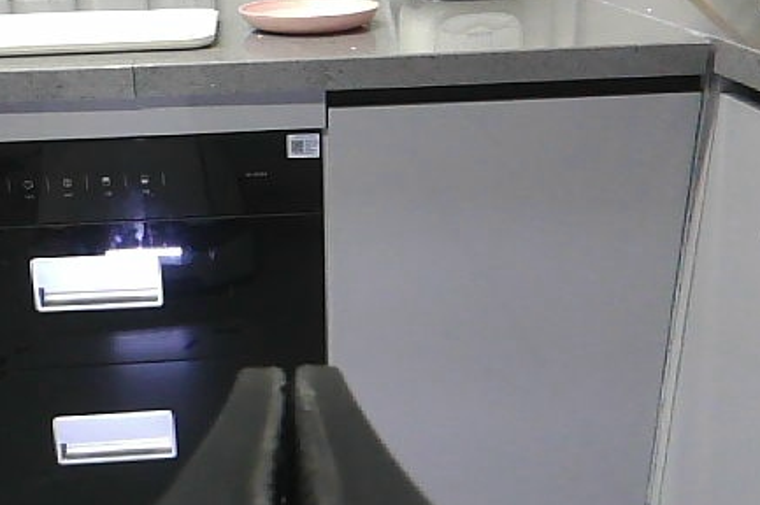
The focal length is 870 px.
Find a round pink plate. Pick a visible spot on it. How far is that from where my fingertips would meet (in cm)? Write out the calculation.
Where the fingertips would meet: pixel (291, 434), depth ≈ 12.0 cm
Round pink plate: pixel (329, 18), depth ≈ 114.4 cm
Forward = object depth − fingertip depth = 114.4 − 12.0 = 102.4 cm
Right of the fingertips ≈ 5.1 cm
Down from the fingertips ≈ -29.1 cm
Straight-line distance = √(forward² + right² + down²) = √(102.4² + 5.1² + (-29.1)²) = 106.6 cm
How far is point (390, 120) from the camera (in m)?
1.059
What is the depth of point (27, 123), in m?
1.045
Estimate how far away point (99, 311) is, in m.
1.146
